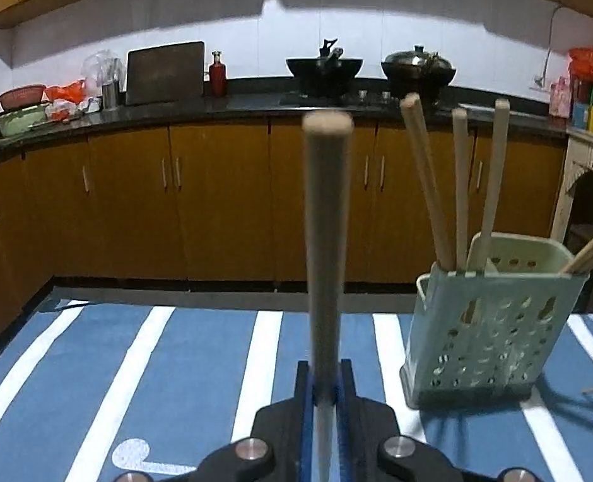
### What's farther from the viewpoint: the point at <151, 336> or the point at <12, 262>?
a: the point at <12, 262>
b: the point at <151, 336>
a

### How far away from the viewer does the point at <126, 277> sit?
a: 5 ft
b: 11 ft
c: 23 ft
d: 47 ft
a

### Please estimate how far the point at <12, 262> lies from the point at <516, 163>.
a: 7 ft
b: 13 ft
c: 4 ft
a

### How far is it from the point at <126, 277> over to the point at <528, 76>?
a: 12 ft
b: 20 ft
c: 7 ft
c

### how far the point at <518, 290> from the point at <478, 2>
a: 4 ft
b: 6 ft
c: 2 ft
b

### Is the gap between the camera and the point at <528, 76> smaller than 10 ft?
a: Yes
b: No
a

